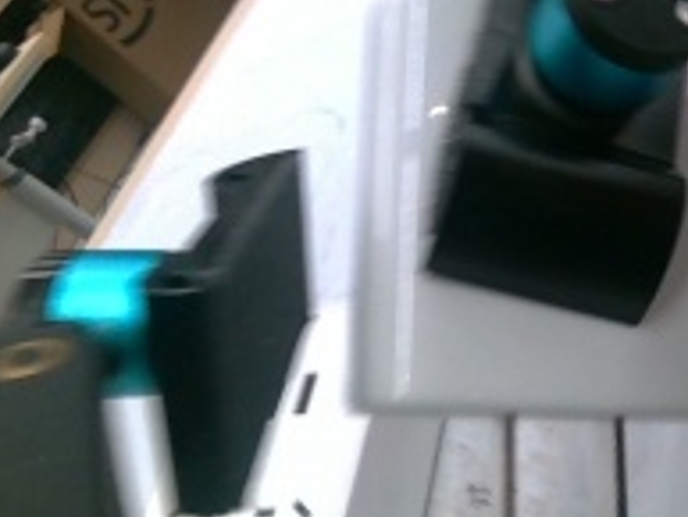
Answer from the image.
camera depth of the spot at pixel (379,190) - 90 mm.
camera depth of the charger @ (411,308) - 87 mm.
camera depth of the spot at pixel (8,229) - 2574 mm.
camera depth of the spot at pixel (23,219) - 2588 mm.
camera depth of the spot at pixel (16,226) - 2585 mm.
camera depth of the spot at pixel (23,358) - 72 mm.
